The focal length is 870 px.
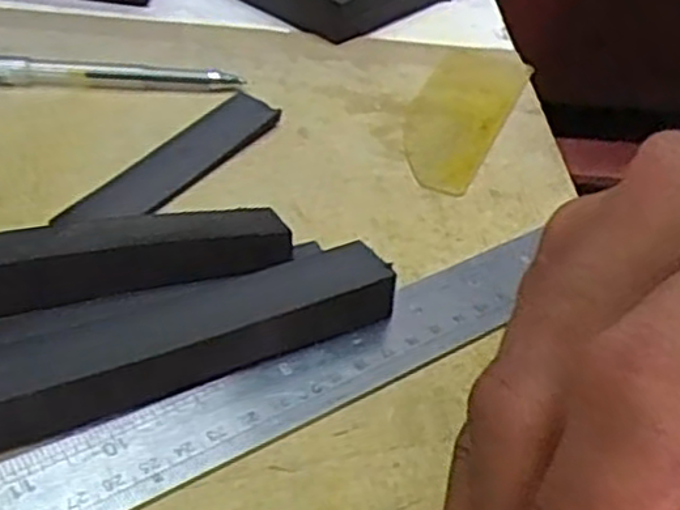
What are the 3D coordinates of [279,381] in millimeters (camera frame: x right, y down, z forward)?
(-18, 37, 251)

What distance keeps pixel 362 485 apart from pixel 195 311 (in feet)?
0.22

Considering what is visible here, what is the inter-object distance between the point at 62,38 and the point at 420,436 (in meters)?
0.29

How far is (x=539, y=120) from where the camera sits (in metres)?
0.40

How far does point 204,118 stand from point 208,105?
0.02 metres

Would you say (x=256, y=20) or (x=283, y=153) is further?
(x=256, y=20)

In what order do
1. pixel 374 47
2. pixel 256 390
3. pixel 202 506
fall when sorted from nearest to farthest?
pixel 202 506 < pixel 256 390 < pixel 374 47

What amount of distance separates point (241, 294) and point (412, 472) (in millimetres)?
71

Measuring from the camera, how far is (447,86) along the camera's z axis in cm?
41.3

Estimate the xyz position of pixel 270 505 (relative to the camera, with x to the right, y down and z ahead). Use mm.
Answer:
(-18, 64, 221)

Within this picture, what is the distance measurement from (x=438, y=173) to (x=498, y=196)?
0.03 m

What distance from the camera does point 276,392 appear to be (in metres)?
0.25

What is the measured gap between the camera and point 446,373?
26.4cm

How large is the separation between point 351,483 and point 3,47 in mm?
293

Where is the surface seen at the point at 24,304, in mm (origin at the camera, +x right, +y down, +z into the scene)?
(-94, 15, 254)

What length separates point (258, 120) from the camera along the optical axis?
36.0cm

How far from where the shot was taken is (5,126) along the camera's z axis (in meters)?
0.35

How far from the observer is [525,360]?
0.465 feet

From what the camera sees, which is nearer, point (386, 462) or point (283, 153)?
point (386, 462)

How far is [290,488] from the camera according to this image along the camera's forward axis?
0.23m

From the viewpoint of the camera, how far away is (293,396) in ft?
0.81

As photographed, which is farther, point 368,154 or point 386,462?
point 368,154

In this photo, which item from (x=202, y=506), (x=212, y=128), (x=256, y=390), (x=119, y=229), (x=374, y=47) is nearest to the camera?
(x=202, y=506)
